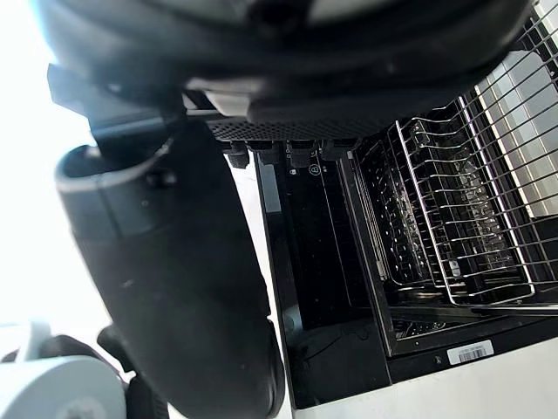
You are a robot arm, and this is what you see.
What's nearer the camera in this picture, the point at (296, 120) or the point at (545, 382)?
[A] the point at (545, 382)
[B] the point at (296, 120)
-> [B] the point at (296, 120)
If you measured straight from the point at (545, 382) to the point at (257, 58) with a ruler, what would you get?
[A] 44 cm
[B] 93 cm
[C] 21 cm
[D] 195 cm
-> [A] 44 cm
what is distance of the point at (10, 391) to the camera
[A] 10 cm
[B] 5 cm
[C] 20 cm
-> [A] 10 cm
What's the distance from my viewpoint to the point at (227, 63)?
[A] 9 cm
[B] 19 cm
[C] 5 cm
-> [C] 5 cm
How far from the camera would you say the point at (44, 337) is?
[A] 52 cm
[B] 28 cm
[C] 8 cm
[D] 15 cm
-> [D] 15 cm
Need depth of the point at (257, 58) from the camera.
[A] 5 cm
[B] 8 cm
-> [A] 5 cm
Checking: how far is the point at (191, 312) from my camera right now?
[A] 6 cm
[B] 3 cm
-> [A] 6 cm
